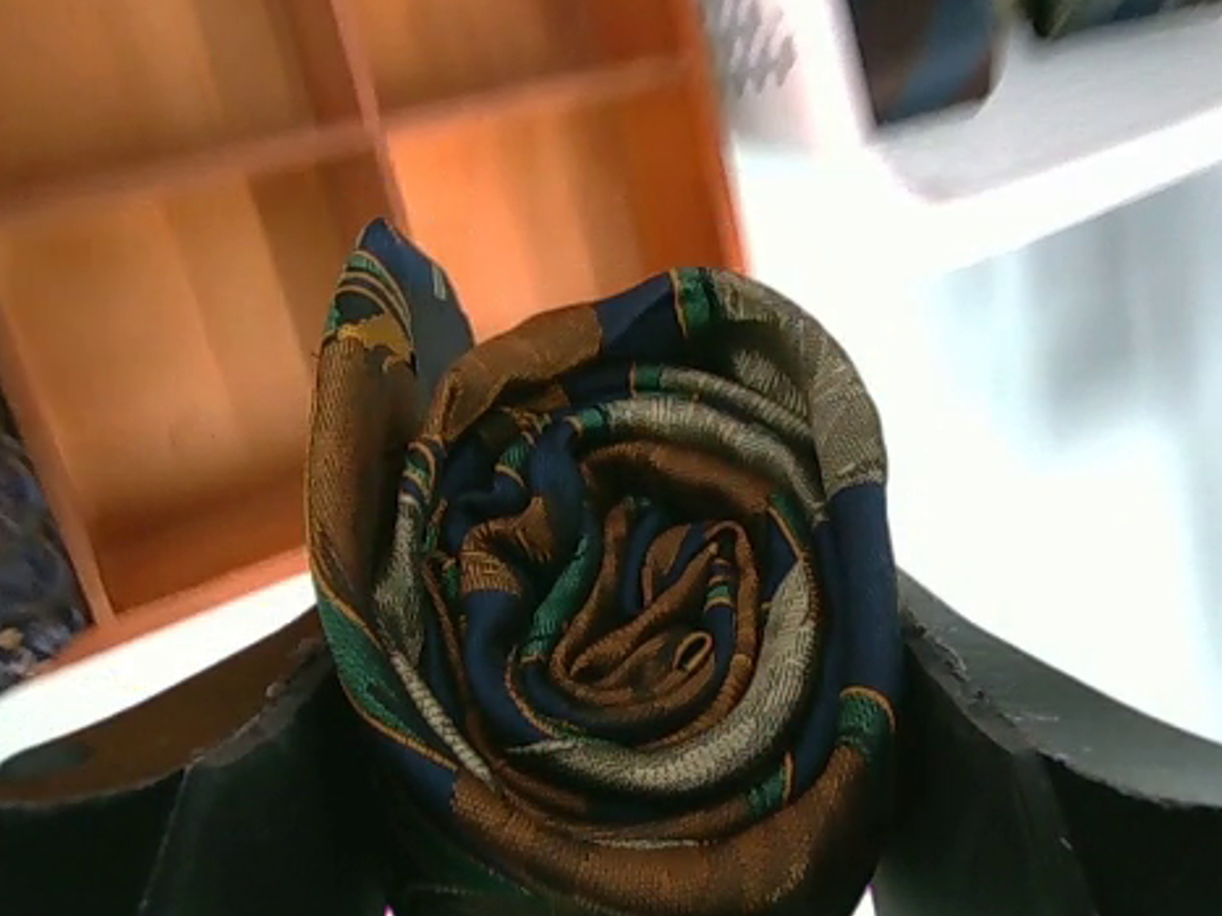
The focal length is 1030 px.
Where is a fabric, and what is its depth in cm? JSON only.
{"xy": [603, 571], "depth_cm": 10.6}
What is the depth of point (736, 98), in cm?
27.3
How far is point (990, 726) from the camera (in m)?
0.08
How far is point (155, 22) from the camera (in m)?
0.24
